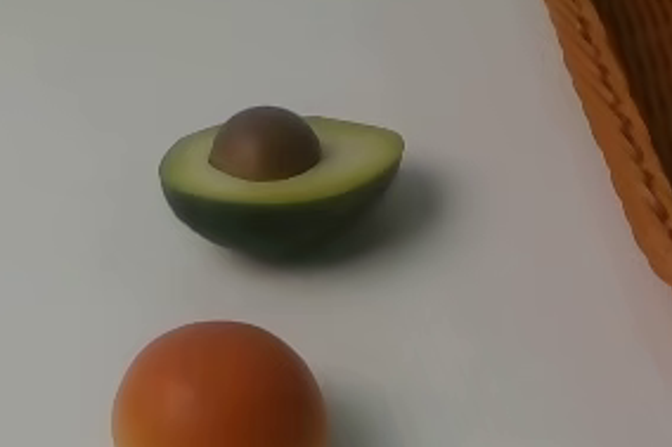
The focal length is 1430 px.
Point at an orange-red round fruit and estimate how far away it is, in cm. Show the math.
Location: (218, 417)
Opposite edges: (114, 430), (325, 430)
Apparent size = 325 − 114 = 211 px
True size ≈ 6.5 cm
Distance from the camera = focal length × true size ÷ apparent size = 1430 × 6.5 ÷ 211 = 44.1 cm
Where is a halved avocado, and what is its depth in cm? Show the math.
Location: (282, 218)
Opposite edges: (169, 199), (390, 181)
Apparent size = √((390 − 169)² + (199 − 181)²) = 222 px
True size ≈ 8.0 cm
Distance from the camera = focal length × true size ÷ apparent size = 1430 × 8.0 ÷ 222 = 51.5 cm
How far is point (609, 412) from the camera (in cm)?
47.9
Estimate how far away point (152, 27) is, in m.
0.63
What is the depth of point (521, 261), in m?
0.53
